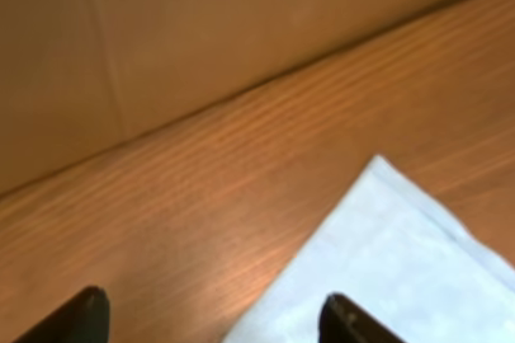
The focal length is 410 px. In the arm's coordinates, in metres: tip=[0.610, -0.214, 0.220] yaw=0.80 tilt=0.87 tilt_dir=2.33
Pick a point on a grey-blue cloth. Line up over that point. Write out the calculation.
Grey-blue cloth: pixel (391, 254)
Where the gripper would land: (201, 332)
Error right in the picture: about 0.150 m
Error up in the picture: about 0.058 m
Picture right, in the arm's axes = (cos(yaw), sin(yaw)) = (cos(0.80), sin(0.80)) = (0.697, 0.717)
Picture up, in the arm's axes = (-sin(yaw), cos(yaw)) = (-0.717, 0.697)
Move = error right * picture right + error up * picture up = 0.150 * (0.697, 0.717) + 0.058 * (-0.717, 0.697) = (0.063, 0.148) m
Target = tip + move = (0.610, -0.214) + (0.063, 0.148) = (0.673, -0.066) m
Distance to move = sqrt(0.063^2 + 0.148^2) = 0.161 m
Lined up to begin with (within 0.02 m)? 0.161 >= 0.02, so no
